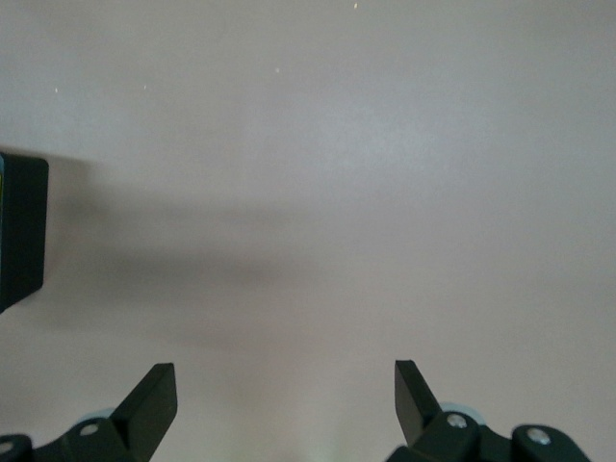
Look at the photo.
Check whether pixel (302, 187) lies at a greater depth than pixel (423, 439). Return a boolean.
true
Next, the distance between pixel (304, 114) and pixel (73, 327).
0.537 meters
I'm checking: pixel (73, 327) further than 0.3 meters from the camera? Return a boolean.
true
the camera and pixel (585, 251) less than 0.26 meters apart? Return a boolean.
false
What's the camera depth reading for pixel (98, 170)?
0.598 meters
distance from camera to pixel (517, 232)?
0.606 meters
